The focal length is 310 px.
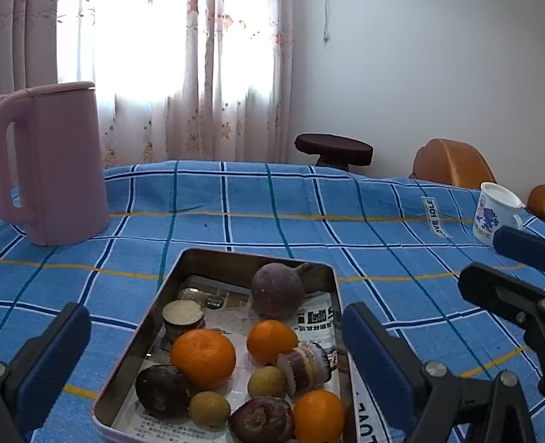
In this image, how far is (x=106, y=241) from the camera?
35.5 cm

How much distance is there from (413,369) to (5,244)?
18.05 inches

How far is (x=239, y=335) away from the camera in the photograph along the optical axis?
0.252 metres

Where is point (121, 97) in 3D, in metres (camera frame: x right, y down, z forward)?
(-0.601, -0.517, 1.056)

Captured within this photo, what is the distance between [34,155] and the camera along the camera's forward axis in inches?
10.92

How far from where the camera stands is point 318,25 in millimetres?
2251

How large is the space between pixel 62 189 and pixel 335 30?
8.665 ft

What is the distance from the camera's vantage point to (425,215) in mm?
519

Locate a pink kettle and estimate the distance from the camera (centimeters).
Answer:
(47, 162), 29.1 centimeters

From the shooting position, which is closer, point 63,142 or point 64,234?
point 63,142

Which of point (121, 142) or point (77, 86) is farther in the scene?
point (121, 142)

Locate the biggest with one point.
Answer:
(204, 357)

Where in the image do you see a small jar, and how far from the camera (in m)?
(305, 368), 0.192 m

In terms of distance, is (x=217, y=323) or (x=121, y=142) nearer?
(x=217, y=323)

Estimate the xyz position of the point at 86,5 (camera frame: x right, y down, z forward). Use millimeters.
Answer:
(-597, -760, 696)

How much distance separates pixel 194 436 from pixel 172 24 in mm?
1457

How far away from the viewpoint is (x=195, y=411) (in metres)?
0.161

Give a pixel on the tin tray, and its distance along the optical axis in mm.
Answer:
(148,323), 202 mm

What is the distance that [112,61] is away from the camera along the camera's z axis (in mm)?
924

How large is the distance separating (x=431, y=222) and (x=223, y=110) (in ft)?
4.930

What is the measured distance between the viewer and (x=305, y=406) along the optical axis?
0.164 m
